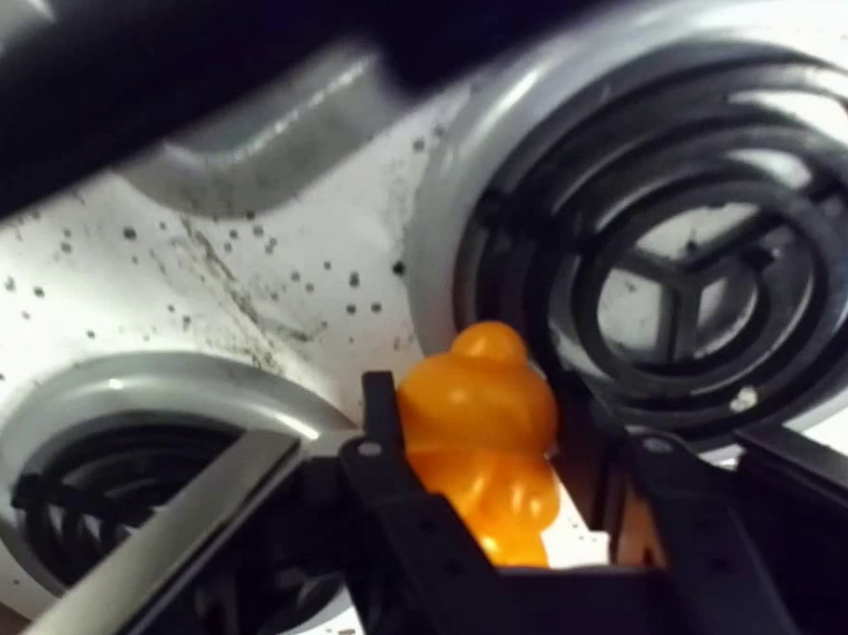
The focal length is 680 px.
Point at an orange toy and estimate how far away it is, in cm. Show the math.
Pixel: (480, 438)
Endpoints: (439, 355), (543, 535)
Size in the image = √((543 - 439)² + (535 - 355)²) = 208 px
Real size ≈ 4.6 cm
Depth = focal length · real size / size in the image = 680 · 4.6 / 208 = 15.0 cm
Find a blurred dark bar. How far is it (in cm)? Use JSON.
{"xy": [47, 112], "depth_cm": 15.7}
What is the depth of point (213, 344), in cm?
19.5
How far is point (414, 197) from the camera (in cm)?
16.6
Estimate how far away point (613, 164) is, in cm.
14.8
